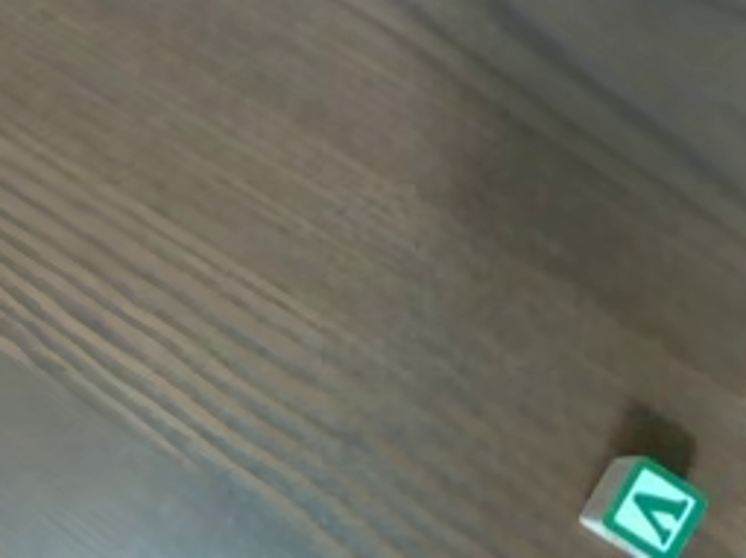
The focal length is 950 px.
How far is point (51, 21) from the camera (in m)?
0.405
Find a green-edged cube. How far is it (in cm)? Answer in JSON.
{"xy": [645, 509], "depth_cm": 34.5}
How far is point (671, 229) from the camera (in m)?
0.391
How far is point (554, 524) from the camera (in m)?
0.374
